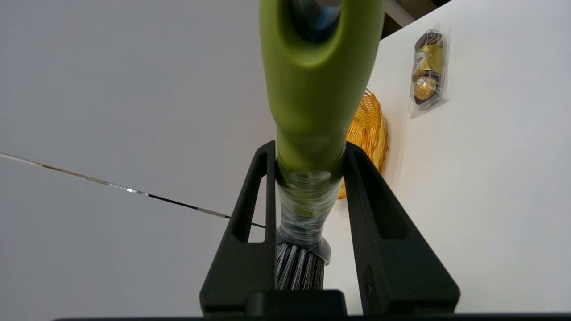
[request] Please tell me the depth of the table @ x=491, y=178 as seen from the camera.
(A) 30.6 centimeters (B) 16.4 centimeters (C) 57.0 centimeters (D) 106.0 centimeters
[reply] (A)
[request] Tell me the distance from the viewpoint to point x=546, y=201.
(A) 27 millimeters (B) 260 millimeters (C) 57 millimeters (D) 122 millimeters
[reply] (B)
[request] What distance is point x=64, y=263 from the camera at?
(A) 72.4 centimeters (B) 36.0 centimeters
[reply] (B)
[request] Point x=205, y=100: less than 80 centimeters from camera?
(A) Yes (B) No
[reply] (A)
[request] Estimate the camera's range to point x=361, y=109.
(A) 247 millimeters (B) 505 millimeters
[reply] (B)
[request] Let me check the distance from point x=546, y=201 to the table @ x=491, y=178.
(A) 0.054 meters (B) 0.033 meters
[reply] (A)
